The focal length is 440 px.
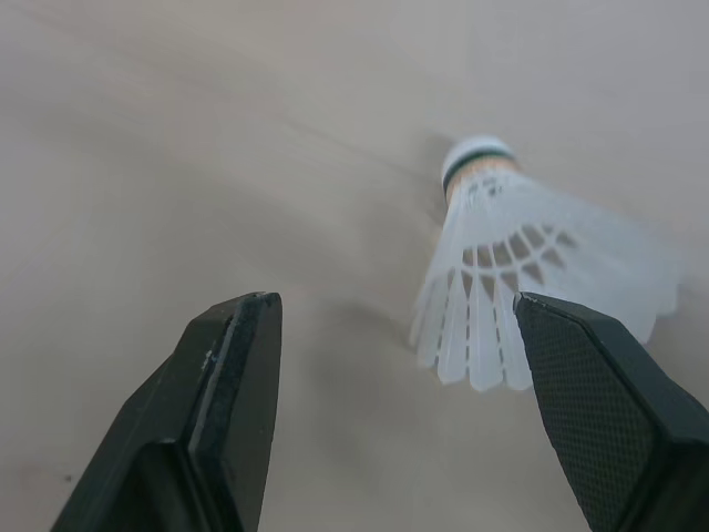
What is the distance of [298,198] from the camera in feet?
0.414

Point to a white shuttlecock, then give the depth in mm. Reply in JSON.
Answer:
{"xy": [521, 276], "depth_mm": 137}

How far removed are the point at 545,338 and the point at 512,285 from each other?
51mm

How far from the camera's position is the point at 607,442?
0.215 ft

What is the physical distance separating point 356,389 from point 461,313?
4.1cm

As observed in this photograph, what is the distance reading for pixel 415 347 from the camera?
0.373 ft

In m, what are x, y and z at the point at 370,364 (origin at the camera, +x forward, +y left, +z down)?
(0.106, -0.003, 0.024)

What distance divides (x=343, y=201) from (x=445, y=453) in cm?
7.4

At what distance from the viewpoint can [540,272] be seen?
14.0cm

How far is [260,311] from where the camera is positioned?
81mm

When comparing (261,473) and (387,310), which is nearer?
(261,473)

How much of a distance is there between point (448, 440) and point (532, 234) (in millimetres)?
76

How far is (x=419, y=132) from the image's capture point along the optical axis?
15.3 centimetres

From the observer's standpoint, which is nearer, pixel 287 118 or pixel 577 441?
pixel 577 441

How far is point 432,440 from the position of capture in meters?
0.097

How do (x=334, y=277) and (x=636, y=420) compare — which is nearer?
(x=636, y=420)

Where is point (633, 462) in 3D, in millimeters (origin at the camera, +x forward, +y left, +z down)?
(60, -39, 28)

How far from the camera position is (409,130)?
0.500 ft
